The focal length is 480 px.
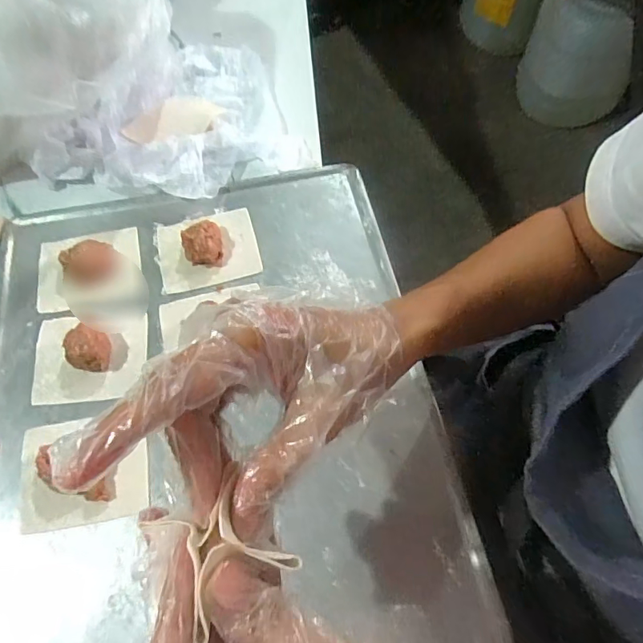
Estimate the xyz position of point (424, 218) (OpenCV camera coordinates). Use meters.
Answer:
(0.322, -0.322, 1.491)

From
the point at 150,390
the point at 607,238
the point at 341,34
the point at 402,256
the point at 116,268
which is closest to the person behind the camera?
the point at 150,390

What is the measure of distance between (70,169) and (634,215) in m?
0.459

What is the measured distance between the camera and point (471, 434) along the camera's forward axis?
0.422 meters

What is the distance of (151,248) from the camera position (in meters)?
0.423

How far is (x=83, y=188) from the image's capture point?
457 millimetres

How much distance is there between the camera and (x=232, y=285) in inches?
16.08

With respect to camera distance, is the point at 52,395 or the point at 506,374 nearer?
the point at 52,395

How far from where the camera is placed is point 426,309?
9.49 inches

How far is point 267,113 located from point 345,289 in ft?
1.114

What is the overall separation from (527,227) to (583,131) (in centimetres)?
136.1

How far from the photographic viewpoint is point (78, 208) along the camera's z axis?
44.1 centimetres

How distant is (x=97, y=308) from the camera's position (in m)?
0.389

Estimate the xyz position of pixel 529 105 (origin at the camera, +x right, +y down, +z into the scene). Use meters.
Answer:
(0.609, -0.632, 1.396)

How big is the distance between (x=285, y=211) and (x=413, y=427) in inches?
8.91

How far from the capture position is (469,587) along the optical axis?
303 millimetres

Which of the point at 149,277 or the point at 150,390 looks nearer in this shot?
the point at 150,390

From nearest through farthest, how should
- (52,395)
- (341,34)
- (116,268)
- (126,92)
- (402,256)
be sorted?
(52,395) → (116,268) → (126,92) → (402,256) → (341,34)

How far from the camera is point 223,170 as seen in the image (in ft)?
1.503

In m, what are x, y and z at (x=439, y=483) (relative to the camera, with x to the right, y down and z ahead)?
(0.082, 0.112, 0.332)

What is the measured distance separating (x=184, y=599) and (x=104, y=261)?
0.314 m

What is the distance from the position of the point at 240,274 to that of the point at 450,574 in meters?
0.275

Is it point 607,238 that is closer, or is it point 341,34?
point 607,238
